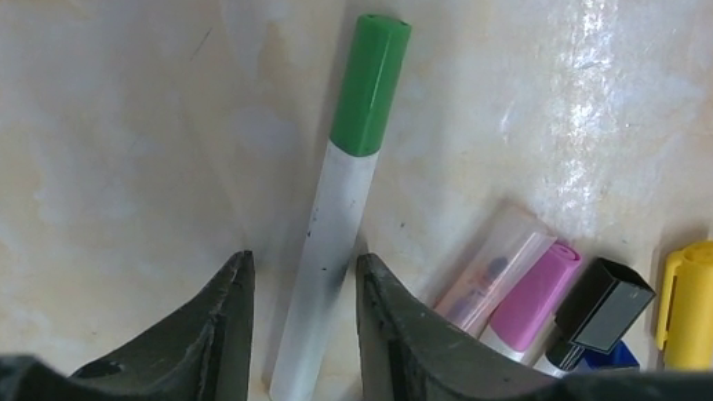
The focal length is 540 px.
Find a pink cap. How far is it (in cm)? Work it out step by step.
Location: (523, 312)
Edges: (504, 340), (567, 247)
Apparent size = sqrt((567 - 504)**2 + (340 - 247)**2) = 112 px
Actual size ~ 3.1 cm
Depth = focal length * actual size / apparent size = 540 * 3.1 / 112 = 14.9 cm
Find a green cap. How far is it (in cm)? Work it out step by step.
Location: (378, 46)
Edges: (350, 153), (386, 17)
Apparent size = sqrt((386 - 350)**2 + (153 - 17)**2) = 141 px
Actual size ~ 3.1 cm
Depth = focal length * actual size / apparent size = 540 * 3.1 / 141 = 11.9 cm
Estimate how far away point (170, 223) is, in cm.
14.7
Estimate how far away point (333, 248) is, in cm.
13.9
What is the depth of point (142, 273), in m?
0.15
